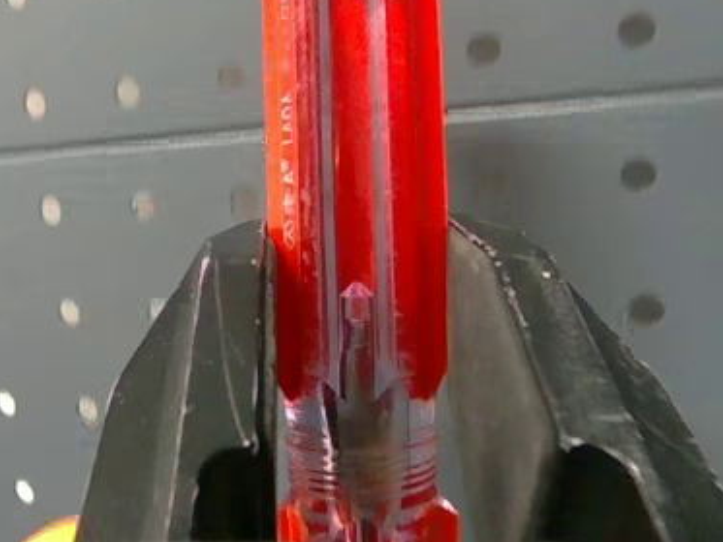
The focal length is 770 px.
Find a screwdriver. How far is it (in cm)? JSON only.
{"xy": [351, 0], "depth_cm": 9.2}
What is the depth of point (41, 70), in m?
0.16
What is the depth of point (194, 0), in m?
0.15
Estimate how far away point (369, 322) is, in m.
0.09
